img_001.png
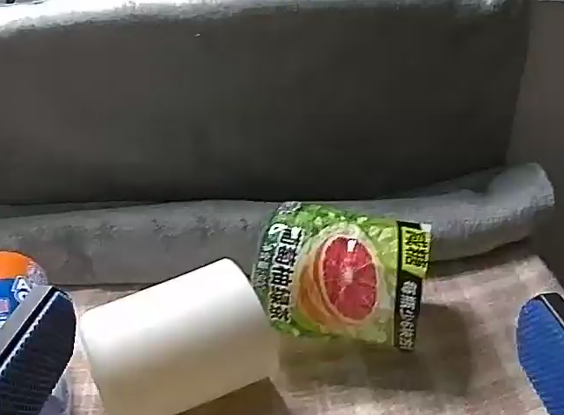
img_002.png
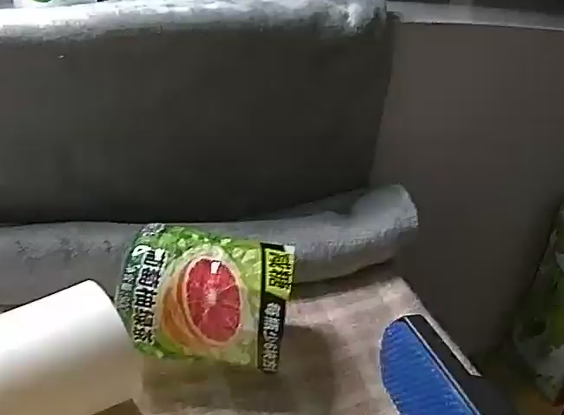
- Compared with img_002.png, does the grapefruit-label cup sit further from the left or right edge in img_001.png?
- left
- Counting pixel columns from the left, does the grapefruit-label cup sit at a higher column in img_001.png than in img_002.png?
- yes
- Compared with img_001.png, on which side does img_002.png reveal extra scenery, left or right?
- right
